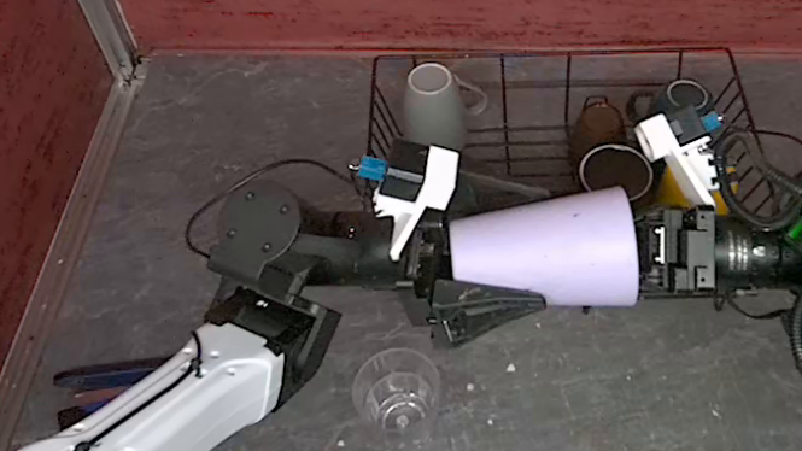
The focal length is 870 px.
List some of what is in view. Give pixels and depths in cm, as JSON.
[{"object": "olive green glass cup", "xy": [598, 119], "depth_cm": 104.0}, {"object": "clear glass cup", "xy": [401, 382], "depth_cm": 88.0}]
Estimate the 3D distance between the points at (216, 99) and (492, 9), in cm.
39.9
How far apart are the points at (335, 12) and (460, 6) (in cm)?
17.3
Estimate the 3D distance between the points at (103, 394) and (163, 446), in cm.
44.8
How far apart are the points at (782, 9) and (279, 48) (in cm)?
71.5
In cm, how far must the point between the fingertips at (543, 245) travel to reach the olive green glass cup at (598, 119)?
41.7
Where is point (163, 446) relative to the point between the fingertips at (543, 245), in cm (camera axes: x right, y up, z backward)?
-22.6, -9.9, 14.0
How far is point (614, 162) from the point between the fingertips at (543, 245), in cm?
34.2
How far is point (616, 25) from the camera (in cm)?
123.7
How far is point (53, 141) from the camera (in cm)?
109.6
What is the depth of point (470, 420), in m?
0.906
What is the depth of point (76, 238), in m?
1.074
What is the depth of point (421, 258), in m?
0.623
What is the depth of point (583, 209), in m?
0.624
